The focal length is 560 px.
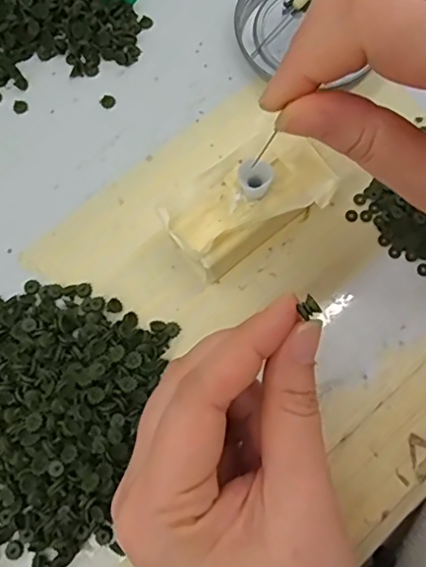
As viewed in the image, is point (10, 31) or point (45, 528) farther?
point (10, 31)

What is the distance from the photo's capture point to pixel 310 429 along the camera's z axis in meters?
0.181

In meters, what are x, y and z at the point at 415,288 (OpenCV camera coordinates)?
(0.095, 0.002, 0.256)

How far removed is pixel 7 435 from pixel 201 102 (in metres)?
0.178

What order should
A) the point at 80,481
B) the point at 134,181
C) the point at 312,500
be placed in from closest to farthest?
the point at 312,500 → the point at 80,481 → the point at 134,181

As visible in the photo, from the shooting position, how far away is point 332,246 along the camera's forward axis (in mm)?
260

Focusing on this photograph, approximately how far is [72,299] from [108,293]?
1.7 cm

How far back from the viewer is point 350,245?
0.853 feet

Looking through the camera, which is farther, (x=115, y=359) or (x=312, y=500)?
(x=115, y=359)

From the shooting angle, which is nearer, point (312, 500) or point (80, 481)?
point (312, 500)

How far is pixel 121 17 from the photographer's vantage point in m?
0.287

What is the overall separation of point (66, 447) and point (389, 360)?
0.143 metres

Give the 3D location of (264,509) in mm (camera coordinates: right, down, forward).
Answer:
(16, 67, 174)

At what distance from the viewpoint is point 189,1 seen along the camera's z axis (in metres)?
0.291

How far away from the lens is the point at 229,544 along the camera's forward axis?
0.559ft

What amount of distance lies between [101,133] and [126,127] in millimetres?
13

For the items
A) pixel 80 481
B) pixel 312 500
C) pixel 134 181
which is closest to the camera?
pixel 312 500

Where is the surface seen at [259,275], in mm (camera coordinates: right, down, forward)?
(22, -4, 263)

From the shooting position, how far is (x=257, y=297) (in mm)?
261

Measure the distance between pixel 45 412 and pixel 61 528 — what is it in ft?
0.153

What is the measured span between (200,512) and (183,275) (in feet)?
0.387

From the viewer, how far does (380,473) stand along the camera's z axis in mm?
243

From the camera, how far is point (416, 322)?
253 mm
